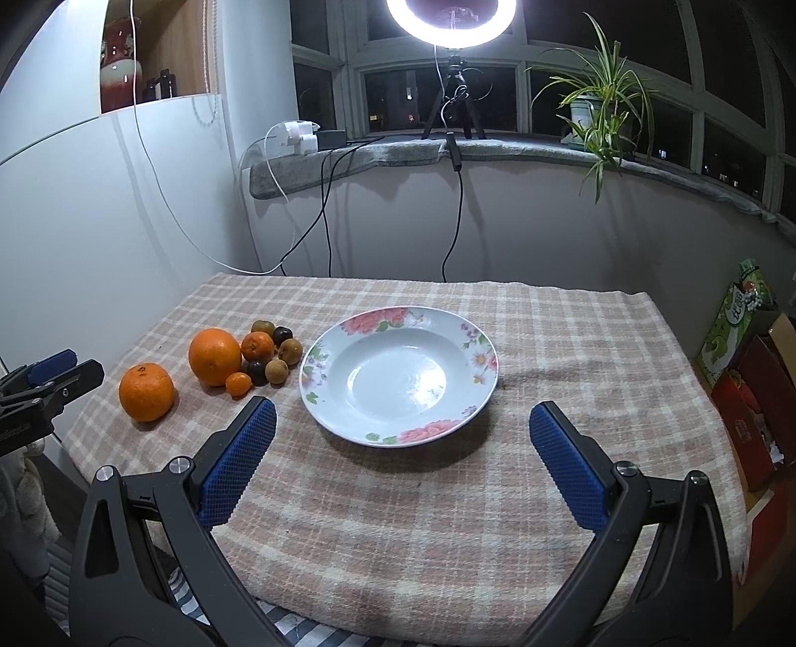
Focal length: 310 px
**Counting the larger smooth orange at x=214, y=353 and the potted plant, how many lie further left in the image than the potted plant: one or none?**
one

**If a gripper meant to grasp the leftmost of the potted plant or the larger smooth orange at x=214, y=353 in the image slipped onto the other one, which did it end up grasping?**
the potted plant

